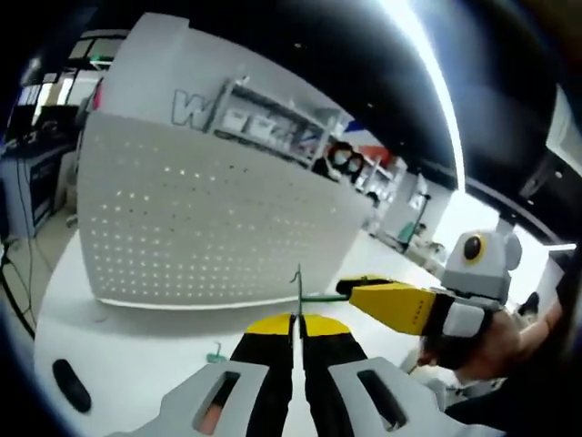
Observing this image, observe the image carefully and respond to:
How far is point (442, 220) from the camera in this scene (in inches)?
167.14

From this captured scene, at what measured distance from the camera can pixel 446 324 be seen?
7.4cm

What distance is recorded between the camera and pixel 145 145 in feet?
0.66

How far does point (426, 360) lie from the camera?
9.9cm

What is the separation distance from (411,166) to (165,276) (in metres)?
5.94

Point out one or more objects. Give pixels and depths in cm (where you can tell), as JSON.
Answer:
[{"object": "white table", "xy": [136, 350]}, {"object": "pegboard", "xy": [209, 228], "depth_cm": 32.5}]

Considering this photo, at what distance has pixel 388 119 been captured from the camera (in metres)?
3.06

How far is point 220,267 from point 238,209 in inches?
5.17

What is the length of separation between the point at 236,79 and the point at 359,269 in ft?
7.14

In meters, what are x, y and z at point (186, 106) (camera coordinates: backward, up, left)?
(-1.927, 1.538, 1.418)

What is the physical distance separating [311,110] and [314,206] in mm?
3151

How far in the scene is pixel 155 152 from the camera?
0.22 m

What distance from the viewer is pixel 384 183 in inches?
173.19

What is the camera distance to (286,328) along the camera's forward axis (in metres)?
0.09

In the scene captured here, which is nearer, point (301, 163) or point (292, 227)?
point (292, 227)

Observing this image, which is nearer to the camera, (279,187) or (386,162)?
(279,187)

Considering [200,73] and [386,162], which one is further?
[386,162]

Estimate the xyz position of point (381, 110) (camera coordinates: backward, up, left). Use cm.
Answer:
(-287.1, 206.0, -160.8)
